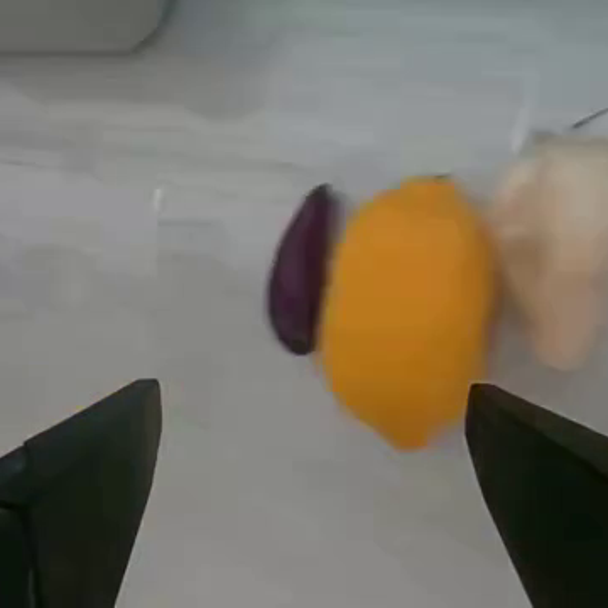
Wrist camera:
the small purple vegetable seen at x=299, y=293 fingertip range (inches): 3.5
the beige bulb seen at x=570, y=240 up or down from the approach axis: up
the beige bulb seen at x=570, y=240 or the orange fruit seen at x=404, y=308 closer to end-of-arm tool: orange fruit
